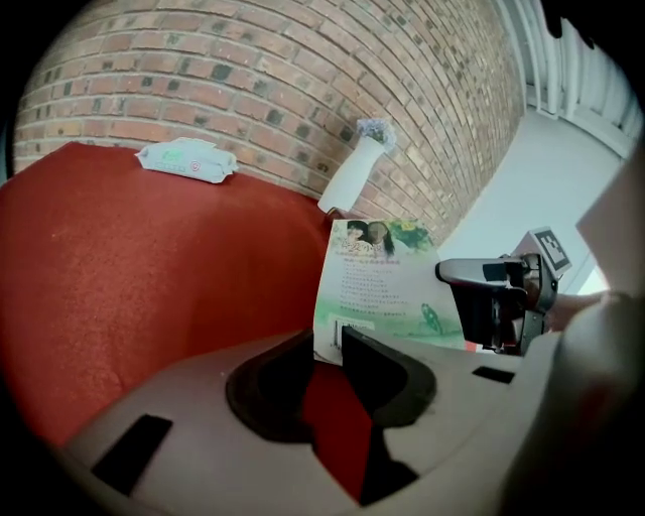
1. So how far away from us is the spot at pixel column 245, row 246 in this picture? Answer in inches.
6.6
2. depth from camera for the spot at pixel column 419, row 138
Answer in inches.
17.8
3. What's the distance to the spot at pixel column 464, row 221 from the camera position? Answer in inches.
41.3
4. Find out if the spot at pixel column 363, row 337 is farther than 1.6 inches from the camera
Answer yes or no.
Yes
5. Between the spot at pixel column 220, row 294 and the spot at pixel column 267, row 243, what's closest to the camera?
spot at pixel column 220, row 294
